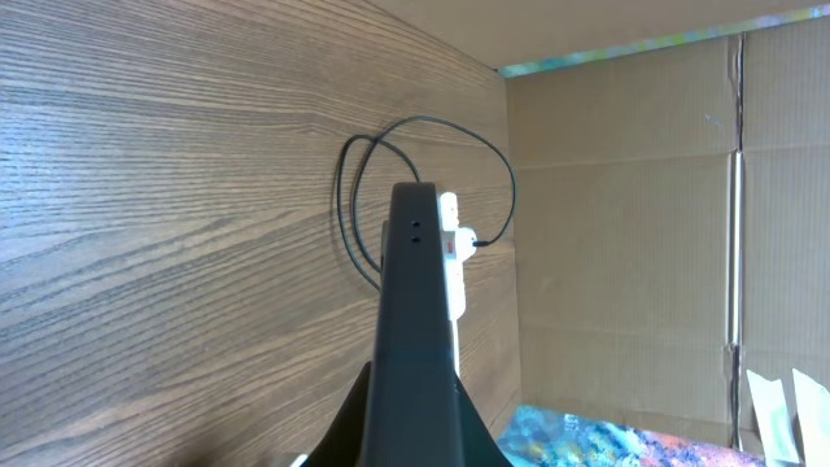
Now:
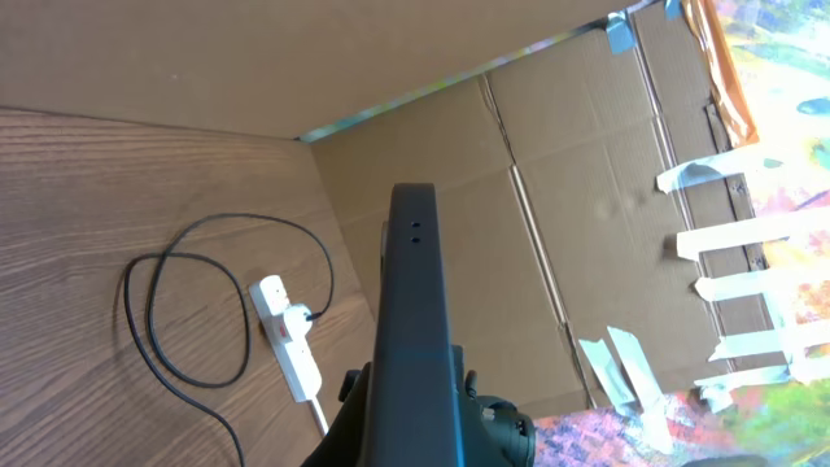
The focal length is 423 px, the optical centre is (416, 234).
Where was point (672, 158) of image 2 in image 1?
out of view
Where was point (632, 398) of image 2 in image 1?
[795, 460]
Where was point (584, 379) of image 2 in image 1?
[737, 414]
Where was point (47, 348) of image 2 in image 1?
[286, 185]
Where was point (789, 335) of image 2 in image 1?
out of view
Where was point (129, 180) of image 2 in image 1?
[366, 62]
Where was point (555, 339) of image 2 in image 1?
[716, 359]
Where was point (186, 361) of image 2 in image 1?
[371, 241]
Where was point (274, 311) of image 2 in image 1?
[445, 227]
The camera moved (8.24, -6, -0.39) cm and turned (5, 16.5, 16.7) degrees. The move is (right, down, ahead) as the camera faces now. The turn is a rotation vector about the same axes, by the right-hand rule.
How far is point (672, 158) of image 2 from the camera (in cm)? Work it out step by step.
Same point in image 1: out of view, so can't triangulate
Depth ≈ 86.8 cm
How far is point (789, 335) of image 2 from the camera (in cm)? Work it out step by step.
Same point in image 1: out of view, so can't triangulate
Depth ≈ 86.8 cm
